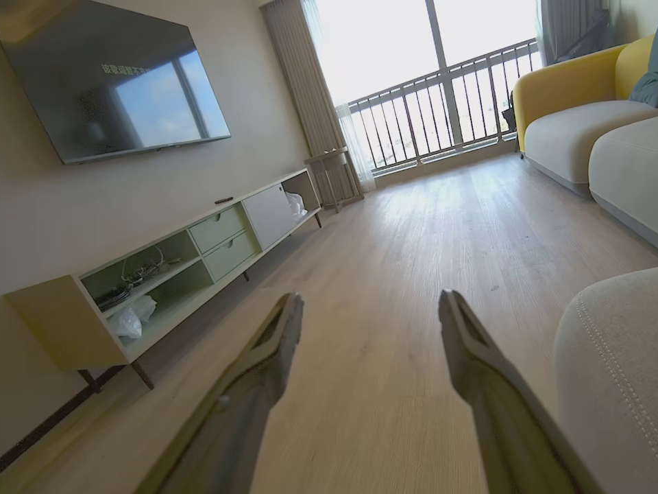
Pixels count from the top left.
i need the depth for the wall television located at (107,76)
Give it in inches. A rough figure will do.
66 in
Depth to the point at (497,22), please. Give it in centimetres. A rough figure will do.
288 cm
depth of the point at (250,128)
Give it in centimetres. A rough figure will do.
275 cm
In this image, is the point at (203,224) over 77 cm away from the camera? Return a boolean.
true
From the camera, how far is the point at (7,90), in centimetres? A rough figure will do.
138 cm
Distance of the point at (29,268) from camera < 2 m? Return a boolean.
true
